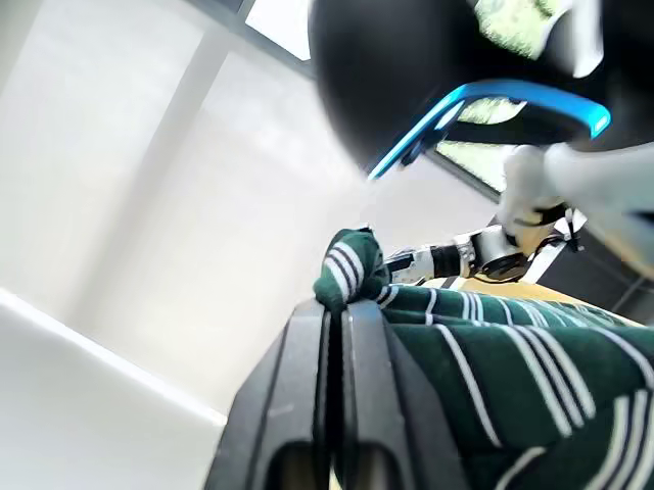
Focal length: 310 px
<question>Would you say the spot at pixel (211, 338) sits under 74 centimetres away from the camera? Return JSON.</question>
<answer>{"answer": false}</answer>
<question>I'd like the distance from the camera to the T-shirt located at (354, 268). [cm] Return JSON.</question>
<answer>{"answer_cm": 9.0}</answer>
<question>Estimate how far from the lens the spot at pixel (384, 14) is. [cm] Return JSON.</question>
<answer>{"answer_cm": 15.3}</answer>
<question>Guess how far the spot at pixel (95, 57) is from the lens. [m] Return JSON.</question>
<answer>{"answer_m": 0.822}</answer>
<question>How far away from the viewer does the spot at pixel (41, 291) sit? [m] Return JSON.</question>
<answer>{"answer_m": 0.951}</answer>
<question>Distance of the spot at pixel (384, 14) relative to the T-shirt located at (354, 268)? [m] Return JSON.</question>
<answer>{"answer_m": 0.141}</answer>
